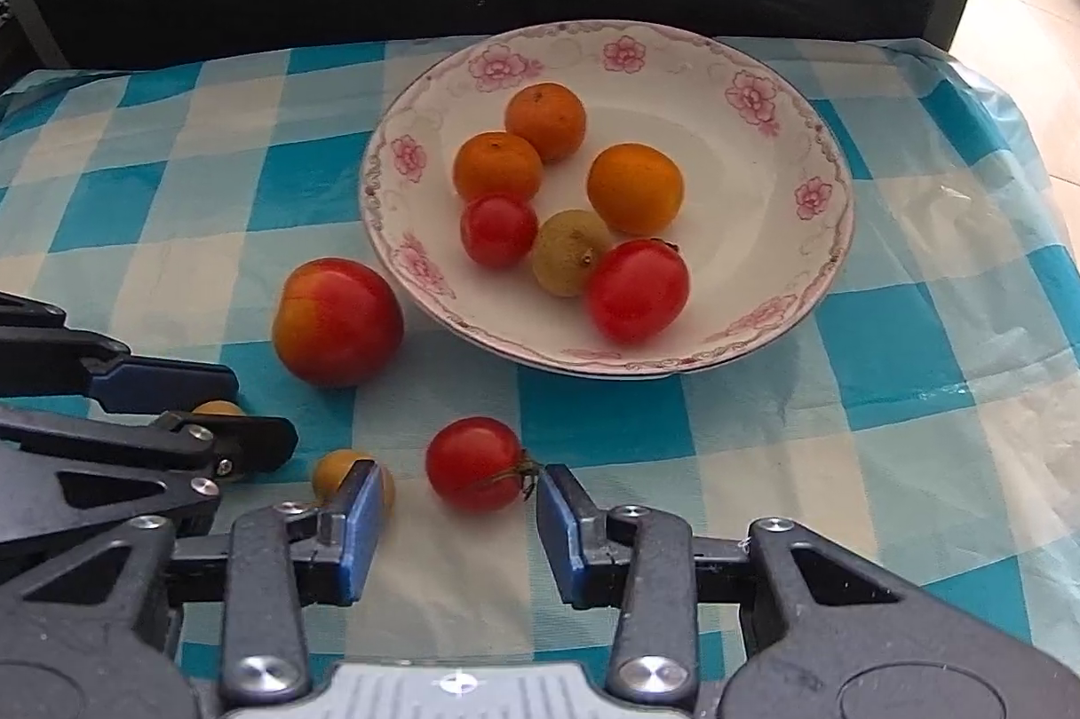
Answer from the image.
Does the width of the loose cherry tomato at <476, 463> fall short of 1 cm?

no

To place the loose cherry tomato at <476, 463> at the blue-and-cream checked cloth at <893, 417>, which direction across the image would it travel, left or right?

right

